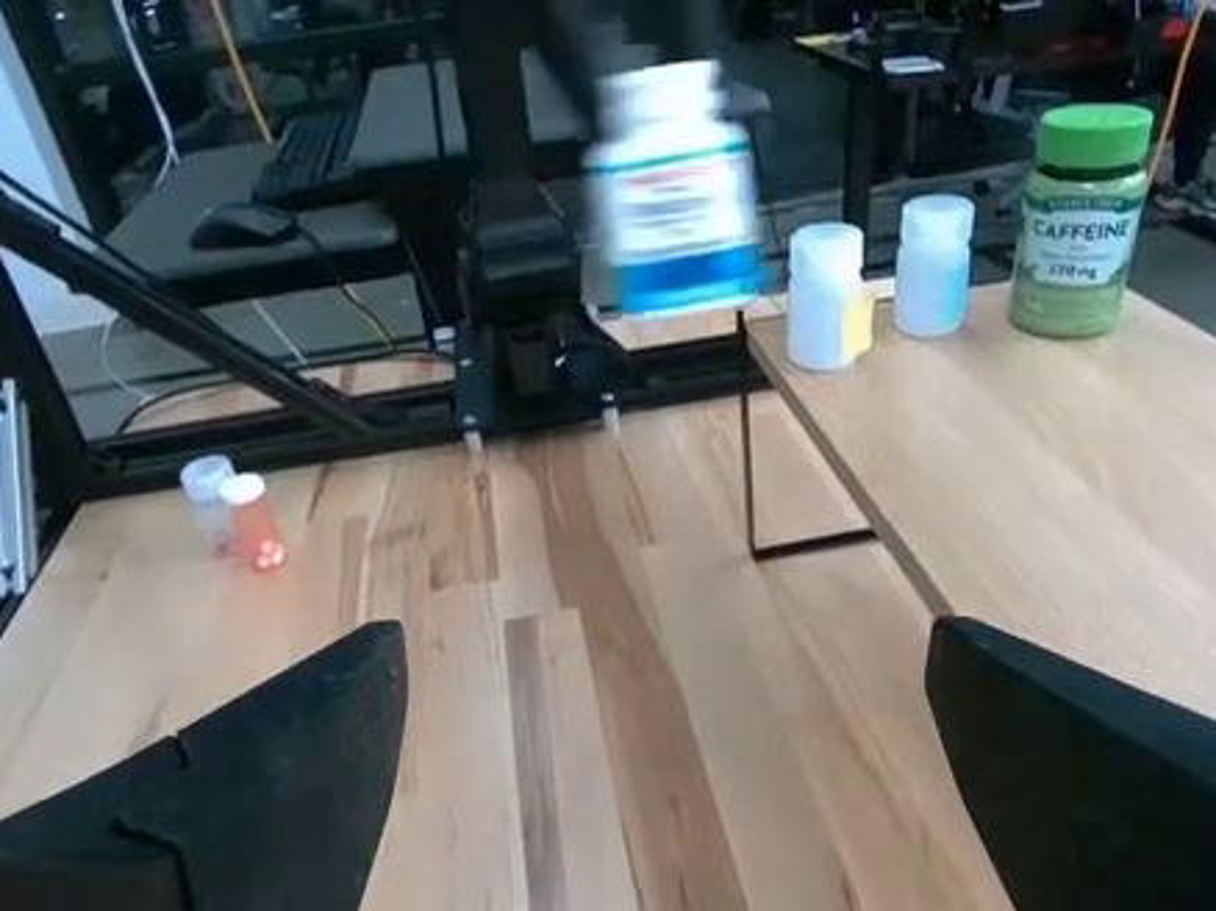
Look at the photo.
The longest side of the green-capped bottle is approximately 3.9 in.
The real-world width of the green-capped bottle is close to 1.9 in.
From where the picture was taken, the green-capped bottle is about 14.9 in away.
